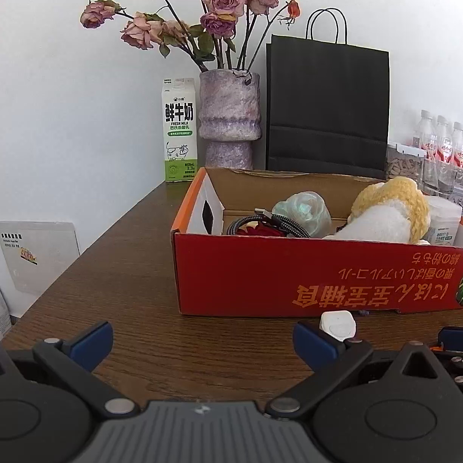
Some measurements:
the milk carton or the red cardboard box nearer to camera The red cardboard box.
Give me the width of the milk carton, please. 6.8 centimetres.
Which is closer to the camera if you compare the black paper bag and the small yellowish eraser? The small yellowish eraser.
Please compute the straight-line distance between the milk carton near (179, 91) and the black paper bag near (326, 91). 30.0 centimetres.
